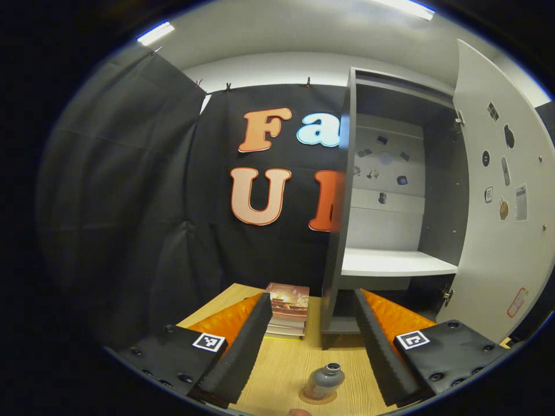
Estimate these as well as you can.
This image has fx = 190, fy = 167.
Input: what is distance between pixel [204, 271] and pixel [164, 163]
In mm, please.
Output: 668mm
Input: How far is pixel [285, 121] from where the picture was taken? In mm, please.
Output: 879mm
Input: What distance separates pixel [164, 163] from the camera? In mm, please.
Output: 798mm
Input: Is it more than 2000mm from the camera to pixel [204, 271]?
Output: No
Input: How far off is pixel [289, 286] from whoever took this picture? In mm, please.
Output: 672mm
Input: How far off is pixel [242, 96] from whoever took this picture? In mm, please.
Output: 944mm
Input: How far away does pixel [284, 244] sit from the point where this was shot? In mm, please.
Output: 833mm
